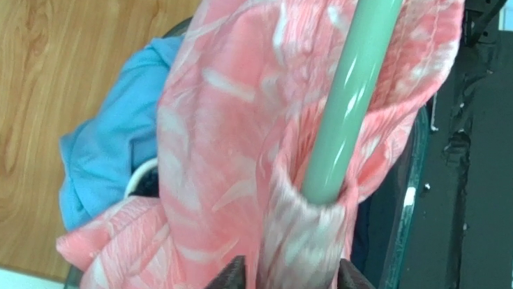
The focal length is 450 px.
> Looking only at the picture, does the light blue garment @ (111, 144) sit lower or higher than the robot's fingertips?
higher
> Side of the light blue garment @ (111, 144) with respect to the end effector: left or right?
left
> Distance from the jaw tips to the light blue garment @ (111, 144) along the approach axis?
about 180 mm
